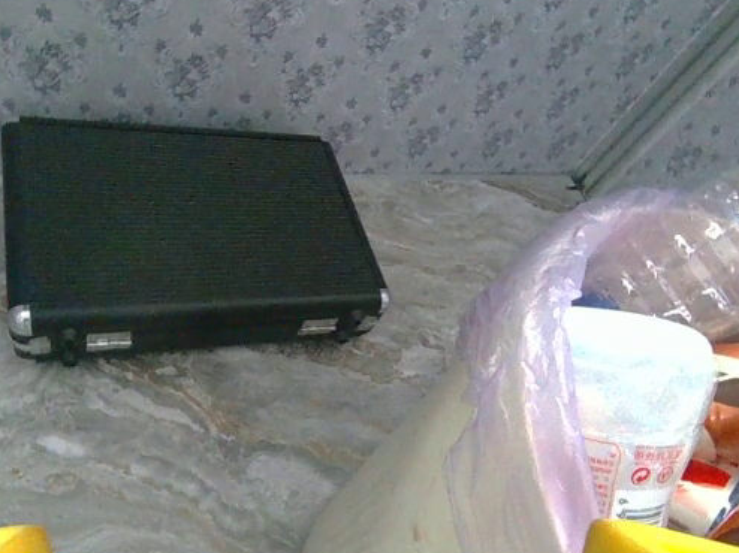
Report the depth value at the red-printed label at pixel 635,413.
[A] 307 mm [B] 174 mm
B
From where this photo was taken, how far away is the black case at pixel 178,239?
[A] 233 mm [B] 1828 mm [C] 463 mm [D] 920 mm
C
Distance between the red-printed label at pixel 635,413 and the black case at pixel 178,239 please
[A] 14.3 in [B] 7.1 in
A
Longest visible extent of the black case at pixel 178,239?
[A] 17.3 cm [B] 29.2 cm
B
